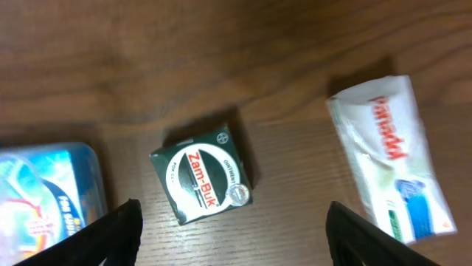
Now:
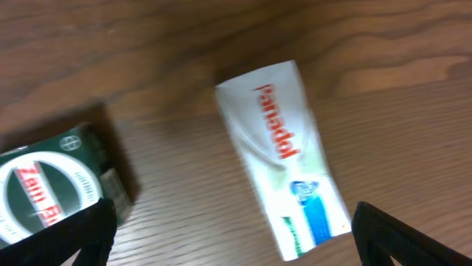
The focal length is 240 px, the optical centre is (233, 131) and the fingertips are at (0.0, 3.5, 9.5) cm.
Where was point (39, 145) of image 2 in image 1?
[201, 138]
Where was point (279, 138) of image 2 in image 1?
[389, 142]
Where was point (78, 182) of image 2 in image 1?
[225, 168]
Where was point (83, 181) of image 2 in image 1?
[228, 167]
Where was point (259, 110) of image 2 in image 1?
[372, 118]
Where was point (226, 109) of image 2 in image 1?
[341, 115]
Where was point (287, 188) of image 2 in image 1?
[393, 186]
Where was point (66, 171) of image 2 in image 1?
[218, 159]
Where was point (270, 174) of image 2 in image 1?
[378, 172]
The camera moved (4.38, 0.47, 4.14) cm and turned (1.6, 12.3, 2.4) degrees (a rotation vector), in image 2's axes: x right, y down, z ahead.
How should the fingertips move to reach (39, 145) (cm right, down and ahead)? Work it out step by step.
Same point in image 1: (201, 138)
Lens distortion: small
Corrected for the turn = (201, 138) rotated by (-1.6, -12.3, -2.4) degrees = (147, 148)
Parallax in x = 147 - 39 = 108 px
Pixels from centre = 147 - 233 = -86 px
Depth = (focal length × move right - pixels from centre × move ahead) / parallax = (240 × 4.38 - (-86) × 4.14) / 108 = (1051.2 - (-356.04)) / 108 = 1407.24 / 108 = 13.0 cm
Right of the camera = (x - centre x) × depth / focal length = (39 - 233) × 13.0 / 240 = -10.5 cm
Down from the camera = (y - centre y) × depth / focal length = (145 - 131) × 13.0 / 240 = 0.8 cm
From the fingertips = (right, down, depth) - fingertips = (-10.5, 0.8, 13.0) - (0.0, 3.5, 9.5) = (-10.5, -2.7, 3.5) cm
Is that point where the fingertips would close? no
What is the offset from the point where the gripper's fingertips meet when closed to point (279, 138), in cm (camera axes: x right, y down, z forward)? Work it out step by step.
Same point in image 1: (389, 142)
Lens distortion: small
Corrected for the turn = (389, 142) rotated by (-1.6, -12.3, -2.4) degrees = (324, 142)
Parallax in x = 324 - 279 = 45 px
Pixels from centre = 324 - 233 = 91 px
Depth = (focal length × move right - pixels from centre × move ahead) / parallax = (240 × 4.38 - 91 × 4.14) / 45 = (1051.2 - 376.74) / 45 = 674.46 / 45 = 15.0 cm
Right of the camera = (x - centre x) × depth / focal length = (279 - 233) × 15.0 / 240 = 2.9 cm
Down from the camera = (y - centre y) × depth / focal length = (138 - 131) × 15.0 / 240 = 0.4 cm
From the fingertips = (right, down, depth) - fingertips = (2.9, 0.4, 15.0) - (0.0, 3.5, 9.5) = (2.9, -3.1, 5.5) cm
Is that point where the fingertips would close? no
